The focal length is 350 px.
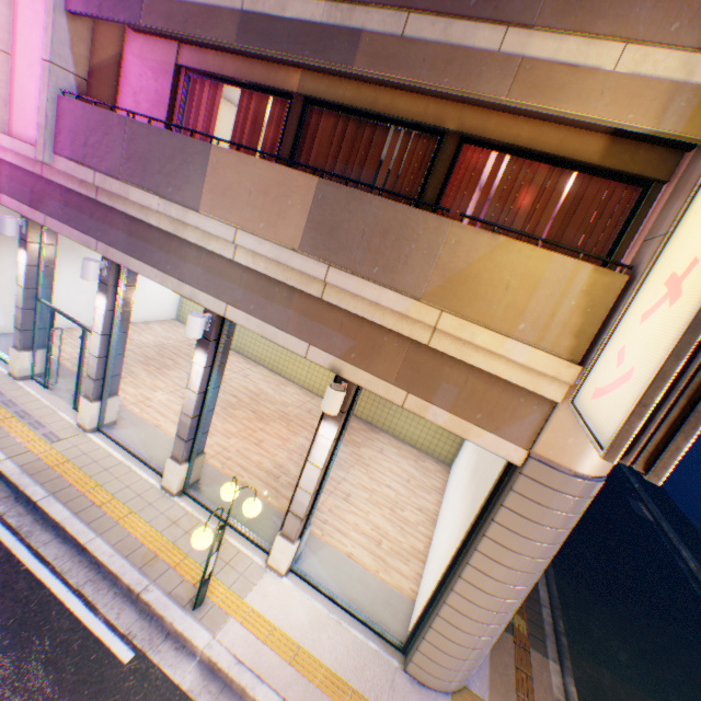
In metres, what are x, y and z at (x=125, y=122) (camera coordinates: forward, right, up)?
(6.20, -3.98, 4.04)

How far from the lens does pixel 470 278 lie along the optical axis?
442 cm

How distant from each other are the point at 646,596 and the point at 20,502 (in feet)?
51.5

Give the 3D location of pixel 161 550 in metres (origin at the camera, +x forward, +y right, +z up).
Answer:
(6.40, -3.45, -3.65)

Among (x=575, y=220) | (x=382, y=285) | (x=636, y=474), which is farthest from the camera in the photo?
(x=636, y=474)

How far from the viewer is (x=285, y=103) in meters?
6.77

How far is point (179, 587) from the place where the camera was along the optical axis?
593cm

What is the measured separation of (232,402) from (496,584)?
9186 mm

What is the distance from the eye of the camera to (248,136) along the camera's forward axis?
7211 mm

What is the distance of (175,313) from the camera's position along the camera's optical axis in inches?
657

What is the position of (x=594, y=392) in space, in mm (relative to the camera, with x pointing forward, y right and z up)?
(3258, 2265, -392)

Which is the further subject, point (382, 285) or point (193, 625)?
point (193, 625)

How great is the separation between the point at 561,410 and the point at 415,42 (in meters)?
4.85

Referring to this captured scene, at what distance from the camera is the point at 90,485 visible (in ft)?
23.4

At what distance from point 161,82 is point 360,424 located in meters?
11.3

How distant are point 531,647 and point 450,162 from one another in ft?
30.9

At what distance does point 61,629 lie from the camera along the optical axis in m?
5.08

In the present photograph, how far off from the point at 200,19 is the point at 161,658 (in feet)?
31.4

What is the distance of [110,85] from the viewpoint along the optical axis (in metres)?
7.65

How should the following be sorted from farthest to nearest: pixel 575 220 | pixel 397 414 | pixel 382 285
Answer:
pixel 397 414 → pixel 575 220 → pixel 382 285

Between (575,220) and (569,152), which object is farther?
(575,220)

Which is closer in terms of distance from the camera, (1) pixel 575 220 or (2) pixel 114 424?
(1) pixel 575 220

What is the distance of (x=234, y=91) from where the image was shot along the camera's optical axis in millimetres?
8984
